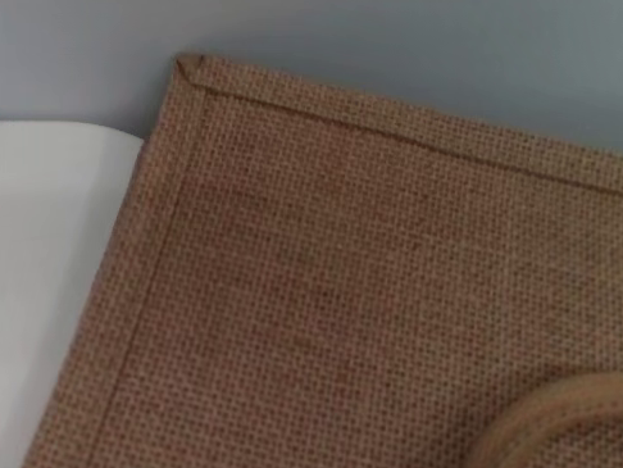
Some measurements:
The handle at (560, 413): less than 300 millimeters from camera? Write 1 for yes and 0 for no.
1
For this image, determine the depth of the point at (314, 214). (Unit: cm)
23.8 centimeters
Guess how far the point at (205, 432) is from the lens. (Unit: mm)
205 millimeters
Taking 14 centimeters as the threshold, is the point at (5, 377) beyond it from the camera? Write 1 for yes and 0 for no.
1
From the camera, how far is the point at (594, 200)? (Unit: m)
0.254 meters
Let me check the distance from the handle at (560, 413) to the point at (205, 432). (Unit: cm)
9.6 centimeters
